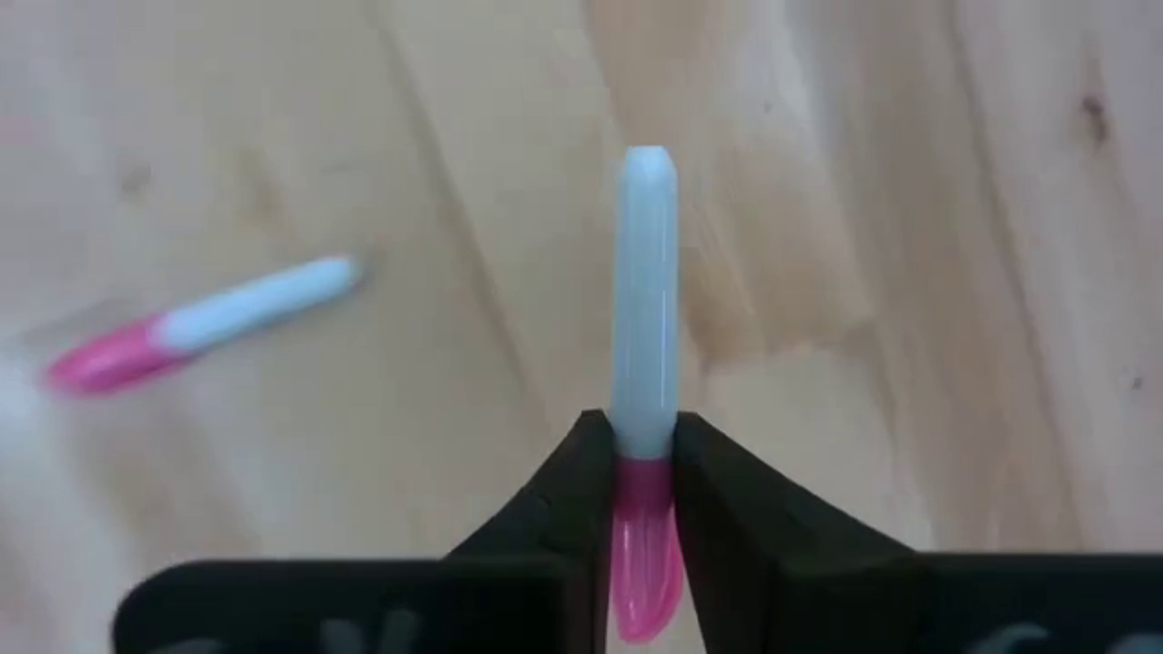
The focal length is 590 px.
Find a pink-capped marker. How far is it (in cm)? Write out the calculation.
Location: (155, 344)
Edge pixels: (195, 302), (213, 346)
Apparent span = √((213 - 195)² + (346 - 302)²) = 48 px
Physical span ≈ 1.2 cm
Distance = focal length · physical span / apparent span = 590 · 1.2 / 48 = 14.8 cm
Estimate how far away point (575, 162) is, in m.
0.144
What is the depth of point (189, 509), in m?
0.168
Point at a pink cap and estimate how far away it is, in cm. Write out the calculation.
Location: (122, 356)
Edge pixels: (106, 336), (126, 385)
Apparent span = √((126 - 106)² + (385 - 336)²) = 53 px
Physical span ≈ 1.4 cm
Distance = focal length · physical span / apparent span = 590 · 1.4 / 53 = 15.6 cm
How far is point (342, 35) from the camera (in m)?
0.141
